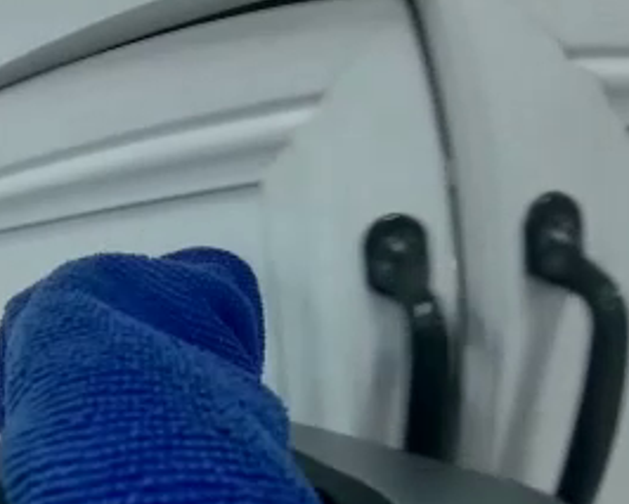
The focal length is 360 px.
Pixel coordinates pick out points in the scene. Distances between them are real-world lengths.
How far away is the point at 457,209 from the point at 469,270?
0.57 inches

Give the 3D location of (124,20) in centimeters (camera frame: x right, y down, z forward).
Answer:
(-4.6, -6.3, 7.4)

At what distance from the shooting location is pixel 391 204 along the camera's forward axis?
8.6 cm

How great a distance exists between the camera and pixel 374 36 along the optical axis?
8.0 cm

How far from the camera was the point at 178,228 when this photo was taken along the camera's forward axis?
8.5cm

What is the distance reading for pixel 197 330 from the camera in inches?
2.91

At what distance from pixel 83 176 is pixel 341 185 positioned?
0.067 metres

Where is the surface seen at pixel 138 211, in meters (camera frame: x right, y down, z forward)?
(-0.045, -0.010, 0.084)

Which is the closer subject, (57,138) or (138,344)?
(138,344)

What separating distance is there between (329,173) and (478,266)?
4.2 cm

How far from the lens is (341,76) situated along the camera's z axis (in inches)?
3.20

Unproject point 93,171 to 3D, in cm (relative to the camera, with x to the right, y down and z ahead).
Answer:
(-5.7, -2.2, 8.0)

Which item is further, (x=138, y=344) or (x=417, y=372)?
(x=417, y=372)

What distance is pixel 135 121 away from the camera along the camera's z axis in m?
0.079

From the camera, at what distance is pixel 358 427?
0.305ft

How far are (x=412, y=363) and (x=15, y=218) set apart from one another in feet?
0.385

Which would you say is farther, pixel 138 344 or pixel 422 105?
pixel 422 105

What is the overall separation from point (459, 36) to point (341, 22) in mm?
29

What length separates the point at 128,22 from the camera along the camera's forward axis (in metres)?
0.074

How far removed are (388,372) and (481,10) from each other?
0.298 feet

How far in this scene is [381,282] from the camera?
8.6 cm
